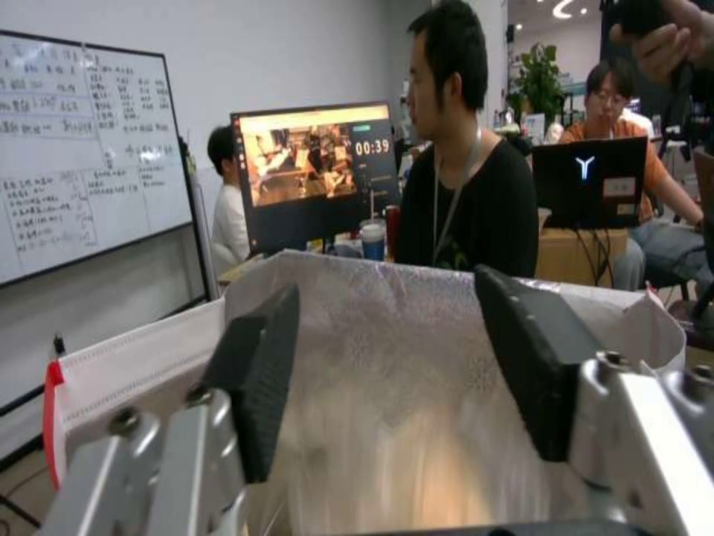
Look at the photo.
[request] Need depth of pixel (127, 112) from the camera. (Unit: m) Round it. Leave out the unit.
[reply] 2.1
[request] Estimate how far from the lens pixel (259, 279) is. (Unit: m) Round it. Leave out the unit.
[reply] 0.3
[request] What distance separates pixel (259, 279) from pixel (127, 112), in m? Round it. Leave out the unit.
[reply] 2.3
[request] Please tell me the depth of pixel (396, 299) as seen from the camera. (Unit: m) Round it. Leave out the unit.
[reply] 0.3
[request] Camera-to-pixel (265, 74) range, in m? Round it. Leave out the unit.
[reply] 3.3
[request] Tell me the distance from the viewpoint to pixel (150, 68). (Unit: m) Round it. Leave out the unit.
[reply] 2.3
